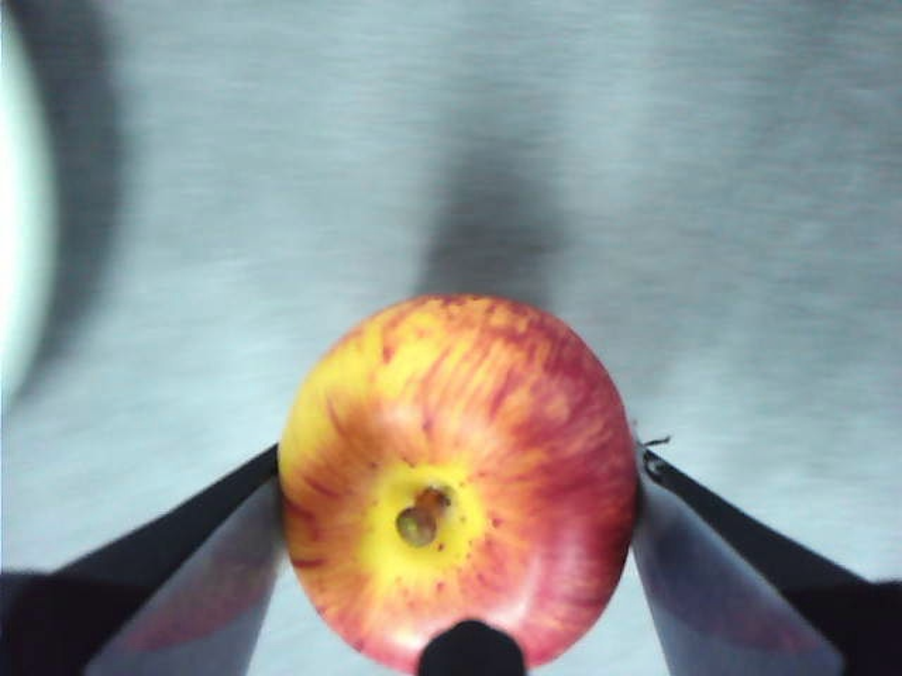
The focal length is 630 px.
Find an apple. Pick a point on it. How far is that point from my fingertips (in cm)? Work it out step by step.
Where the fingertips would meet: at (461, 458), depth ≈ 13.4 cm
Apple: at (458, 479), depth ≈ 10.5 cm
Forward = object depth − fingertip depth = 10.5 − 13.4 = -2.9 cm
Right of the fingertips ≈ 0.0 cm
Down from the fingertips ≈ -0.2 cm
Total distance = √(forward² + right² + down²) = √((-2.9)² + 0.0² + (-0.2)²) = 2.9 cm
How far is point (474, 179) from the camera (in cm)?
17.0
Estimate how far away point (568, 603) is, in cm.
10.5
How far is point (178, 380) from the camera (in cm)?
18.8
